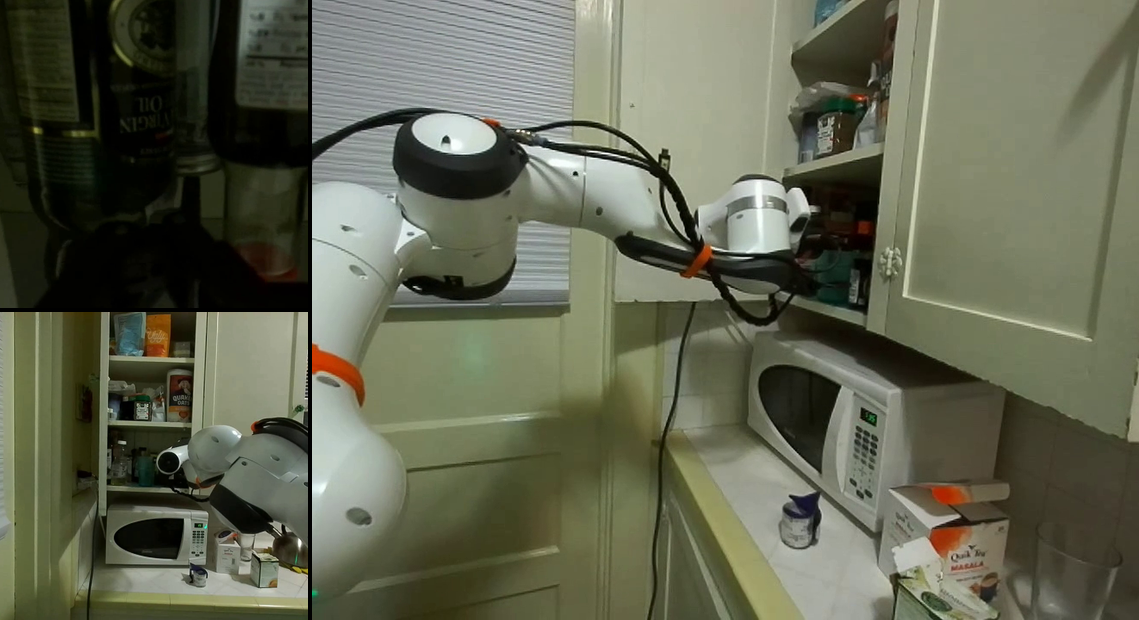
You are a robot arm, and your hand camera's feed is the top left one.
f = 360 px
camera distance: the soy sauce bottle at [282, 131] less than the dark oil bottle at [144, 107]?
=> Yep.
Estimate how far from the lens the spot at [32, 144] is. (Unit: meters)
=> Roughly 0.149m.
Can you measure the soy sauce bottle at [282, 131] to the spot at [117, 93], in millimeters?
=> Roughly 62mm.
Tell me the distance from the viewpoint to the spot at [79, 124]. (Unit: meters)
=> Roughly 0.139m.
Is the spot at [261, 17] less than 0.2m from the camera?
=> Yep.
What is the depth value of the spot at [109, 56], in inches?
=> Roughly 5.2in.
